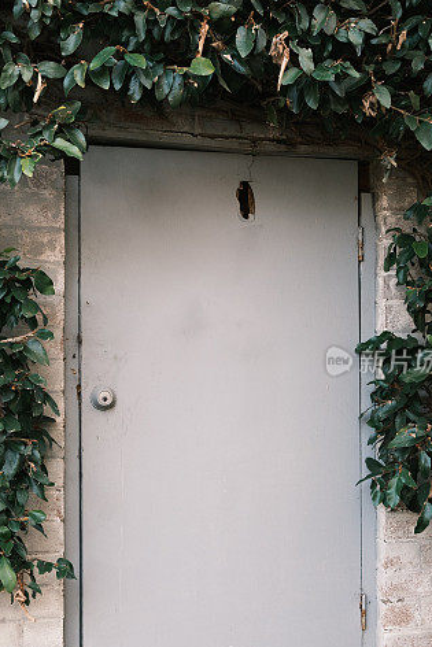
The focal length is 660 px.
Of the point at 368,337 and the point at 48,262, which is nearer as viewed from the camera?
the point at 48,262

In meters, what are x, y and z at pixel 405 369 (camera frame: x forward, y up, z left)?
(2.49, -0.17, -0.70)

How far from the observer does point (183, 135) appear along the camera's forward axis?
2.39m

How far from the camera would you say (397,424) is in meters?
2.44

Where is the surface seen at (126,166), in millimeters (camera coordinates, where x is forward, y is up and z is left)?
(2346, 548, 315)

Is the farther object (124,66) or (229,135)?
(229,135)

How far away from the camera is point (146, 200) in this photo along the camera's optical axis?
7.76 feet

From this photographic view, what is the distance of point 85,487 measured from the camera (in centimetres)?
227

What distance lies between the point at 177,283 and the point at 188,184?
0.36 m

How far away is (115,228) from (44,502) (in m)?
0.97

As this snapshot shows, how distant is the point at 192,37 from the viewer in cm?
206

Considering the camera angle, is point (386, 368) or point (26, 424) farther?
point (386, 368)

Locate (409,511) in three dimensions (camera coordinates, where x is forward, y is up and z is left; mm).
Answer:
(2546, -722, -735)

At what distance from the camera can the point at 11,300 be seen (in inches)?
77.6

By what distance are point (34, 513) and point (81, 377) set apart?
0.50 m

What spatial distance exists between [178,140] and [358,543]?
167 centimetres

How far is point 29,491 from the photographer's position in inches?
81.5

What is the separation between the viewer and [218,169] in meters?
2.46

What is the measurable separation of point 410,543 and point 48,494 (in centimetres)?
139

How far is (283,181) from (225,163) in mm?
233

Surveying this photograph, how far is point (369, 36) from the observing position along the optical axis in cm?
230
